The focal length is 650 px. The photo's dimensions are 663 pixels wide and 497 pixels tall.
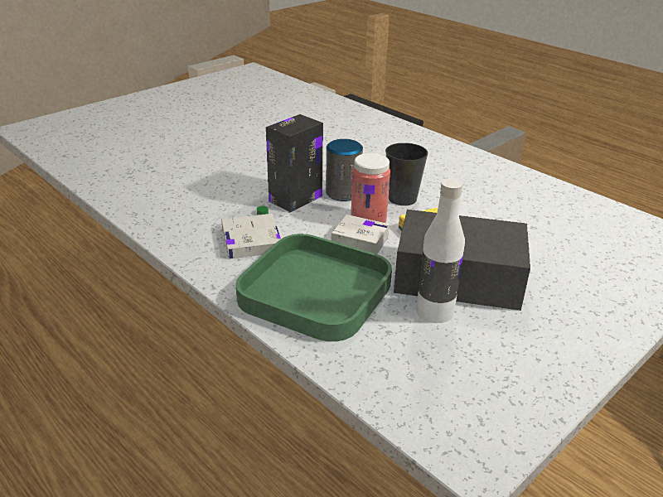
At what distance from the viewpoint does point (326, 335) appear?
3.202 ft

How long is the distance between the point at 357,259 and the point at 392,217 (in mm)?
188

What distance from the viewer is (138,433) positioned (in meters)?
1.996

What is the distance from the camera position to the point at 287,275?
1119mm

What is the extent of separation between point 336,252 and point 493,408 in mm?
407

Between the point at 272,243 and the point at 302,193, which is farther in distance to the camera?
the point at 302,193

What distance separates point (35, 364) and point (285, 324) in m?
1.581

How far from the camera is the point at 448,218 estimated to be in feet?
3.068

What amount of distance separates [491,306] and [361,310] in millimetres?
224

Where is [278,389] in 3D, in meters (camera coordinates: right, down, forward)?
(-0.177, 0.467, 2.159)

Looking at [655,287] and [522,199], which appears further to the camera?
[522,199]

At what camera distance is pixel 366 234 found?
1.181m

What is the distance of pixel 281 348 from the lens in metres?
0.969

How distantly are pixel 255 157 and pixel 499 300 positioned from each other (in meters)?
0.705

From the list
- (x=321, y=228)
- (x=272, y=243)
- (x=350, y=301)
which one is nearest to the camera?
(x=350, y=301)

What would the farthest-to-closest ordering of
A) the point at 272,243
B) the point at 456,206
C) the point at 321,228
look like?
the point at 321,228 → the point at 272,243 → the point at 456,206

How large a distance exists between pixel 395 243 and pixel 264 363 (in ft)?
3.867

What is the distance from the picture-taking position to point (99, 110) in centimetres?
173.6

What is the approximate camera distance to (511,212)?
51.92 inches

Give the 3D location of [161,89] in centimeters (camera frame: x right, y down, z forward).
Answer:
(-48.9, -45.6, 187.6)

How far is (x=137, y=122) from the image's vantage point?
167.5 centimetres

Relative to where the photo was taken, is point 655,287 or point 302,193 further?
point 302,193

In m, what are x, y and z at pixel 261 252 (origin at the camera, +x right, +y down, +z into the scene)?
(-0.126, 0.007, 1.171)
